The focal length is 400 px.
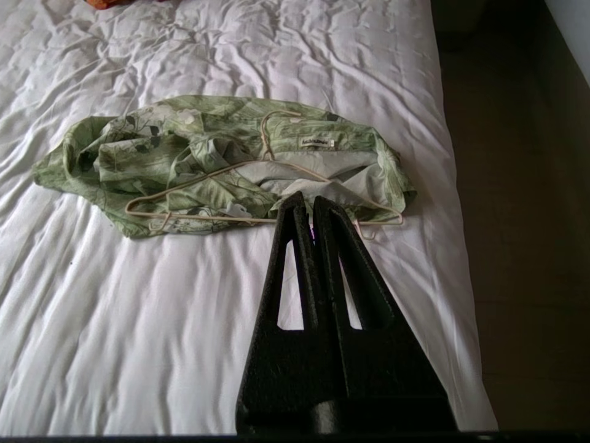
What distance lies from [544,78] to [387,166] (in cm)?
144.5

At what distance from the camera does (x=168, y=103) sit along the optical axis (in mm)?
704

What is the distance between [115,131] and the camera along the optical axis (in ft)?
2.110

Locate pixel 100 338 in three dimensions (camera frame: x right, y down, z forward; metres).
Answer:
(-0.248, 0.148, 0.492)

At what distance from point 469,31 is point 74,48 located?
5.333 ft

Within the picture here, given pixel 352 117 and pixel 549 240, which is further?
pixel 549 240

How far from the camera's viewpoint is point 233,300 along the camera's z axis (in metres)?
0.522

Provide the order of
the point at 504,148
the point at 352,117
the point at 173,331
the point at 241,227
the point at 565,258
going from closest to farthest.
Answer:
1. the point at 173,331
2. the point at 241,227
3. the point at 352,117
4. the point at 565,258
5. the point at 504,148

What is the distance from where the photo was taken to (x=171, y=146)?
2.019 feet

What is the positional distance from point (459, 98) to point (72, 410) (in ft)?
5.888

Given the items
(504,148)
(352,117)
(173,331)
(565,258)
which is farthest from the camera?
(504,148)

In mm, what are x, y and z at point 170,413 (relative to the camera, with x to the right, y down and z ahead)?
(-144, 221, 449)

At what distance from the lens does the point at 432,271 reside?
0.560 metres

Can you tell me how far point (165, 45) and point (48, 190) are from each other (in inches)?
16.14

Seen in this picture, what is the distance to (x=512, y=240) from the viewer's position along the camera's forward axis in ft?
4.449

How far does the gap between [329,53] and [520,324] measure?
3.149ft

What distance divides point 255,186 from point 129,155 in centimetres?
20.2

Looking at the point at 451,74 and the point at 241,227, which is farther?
the point at 451,74

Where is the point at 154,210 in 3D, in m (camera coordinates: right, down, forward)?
(-0.210, -0.016, 0.582)

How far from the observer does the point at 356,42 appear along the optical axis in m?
0.840

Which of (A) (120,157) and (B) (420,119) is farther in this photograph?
(B) (420,119)

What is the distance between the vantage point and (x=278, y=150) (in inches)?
24.92

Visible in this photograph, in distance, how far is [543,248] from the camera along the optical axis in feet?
4.396
